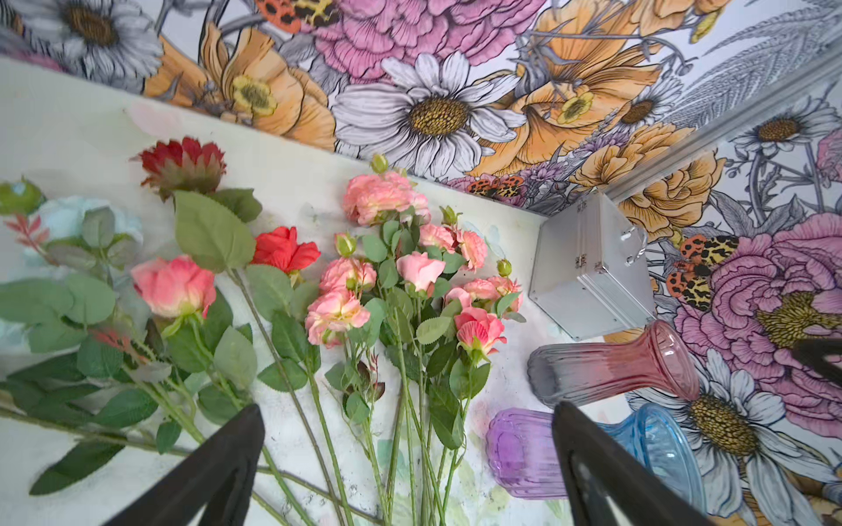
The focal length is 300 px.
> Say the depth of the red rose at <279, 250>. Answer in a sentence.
Seen from the camera, the red rose at <279, 250> lies at a depth of 34.5 cm.
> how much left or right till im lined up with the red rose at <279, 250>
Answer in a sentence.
Laterally, the red rose at <279, 250> lies away from the gripper tips by 15.5 cm left.
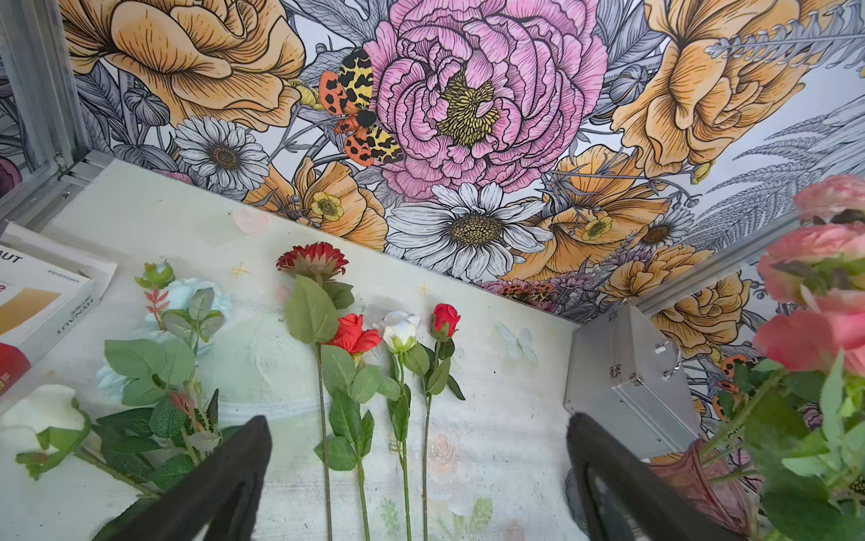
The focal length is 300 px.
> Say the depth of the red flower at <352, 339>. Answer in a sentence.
Seen from the camera, the red flower at <352, 339> lies at a depth of 42.2 cm.
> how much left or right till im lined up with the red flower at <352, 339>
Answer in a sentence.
Laterally, the red flower at <352, 339> lies away from the gripper tips by 9.8 cm left.
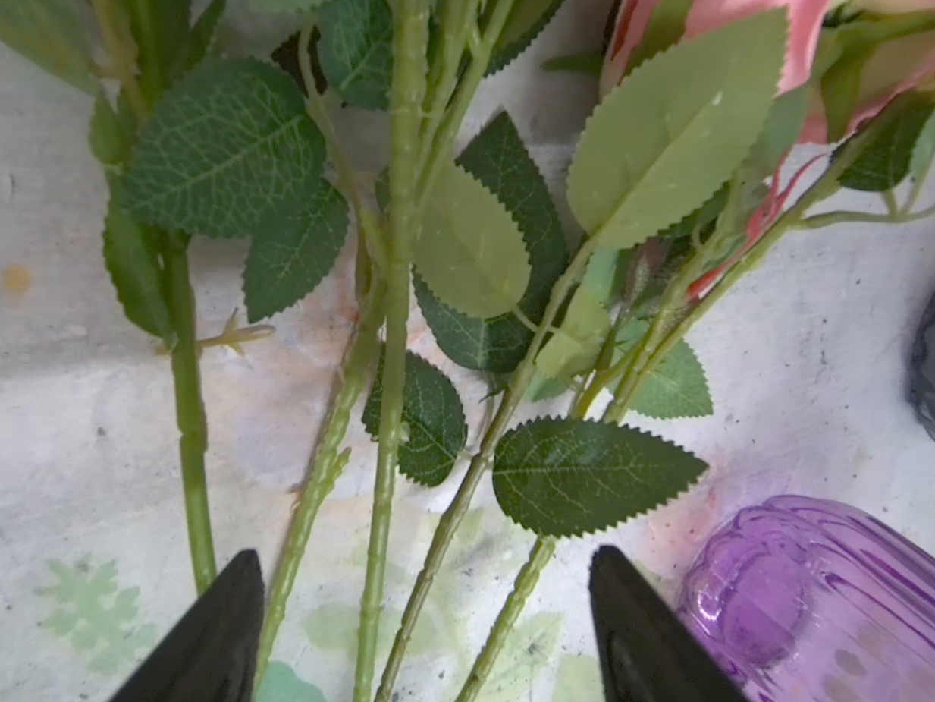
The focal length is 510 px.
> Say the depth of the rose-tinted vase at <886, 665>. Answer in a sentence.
Seen from the camera, the rose-tinted vase at <886, 665> lies at a depth of 15.1 cm.
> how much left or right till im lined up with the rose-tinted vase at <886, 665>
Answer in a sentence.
Laterally, the rose-tinted vase at <886, 665> lies away from the gripper tips by 13.4 cm right.
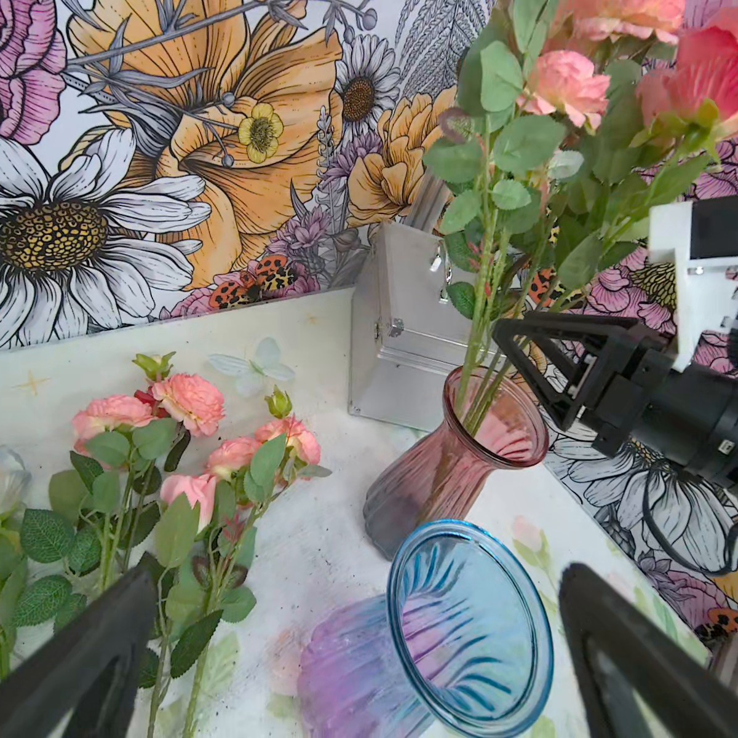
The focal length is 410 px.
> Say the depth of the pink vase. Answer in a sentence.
Seen from the camera, the pink vase lies at a depth of 40.1 cm.
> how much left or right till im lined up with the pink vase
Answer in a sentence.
Laterally, the pink vase lies away from the gripper tips by 6.6 cm right.
